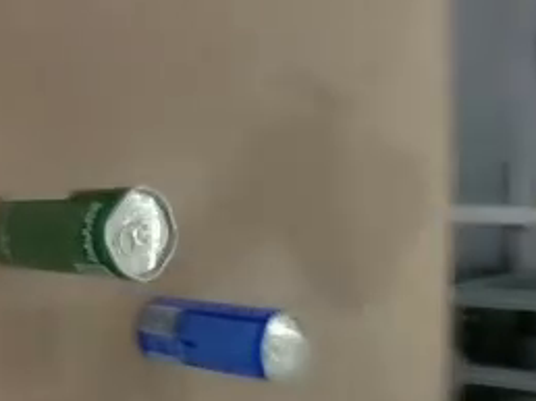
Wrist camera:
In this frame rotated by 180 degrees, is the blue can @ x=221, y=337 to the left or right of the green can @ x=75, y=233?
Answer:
Left
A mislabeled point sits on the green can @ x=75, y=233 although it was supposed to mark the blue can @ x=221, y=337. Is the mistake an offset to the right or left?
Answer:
Left
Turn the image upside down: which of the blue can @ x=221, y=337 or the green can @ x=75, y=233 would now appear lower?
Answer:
The green can
